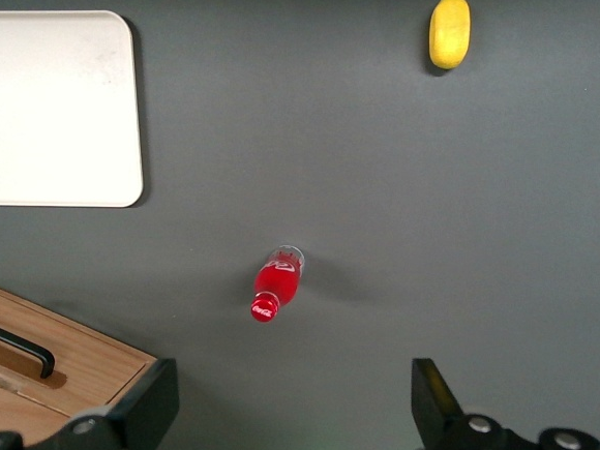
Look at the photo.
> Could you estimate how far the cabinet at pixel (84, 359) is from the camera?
Approximately 595 mm.
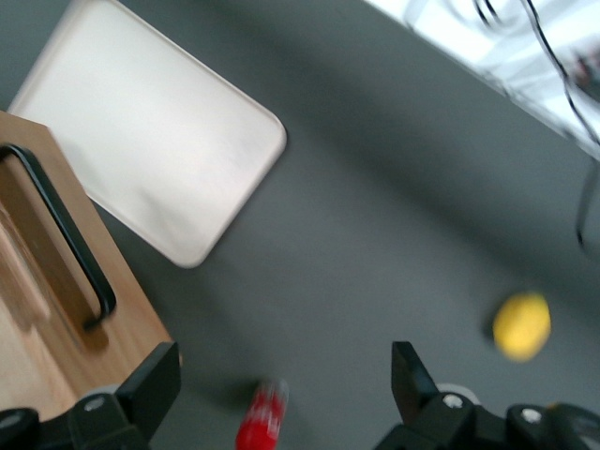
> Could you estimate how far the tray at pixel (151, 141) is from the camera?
Approximately 563 mm.
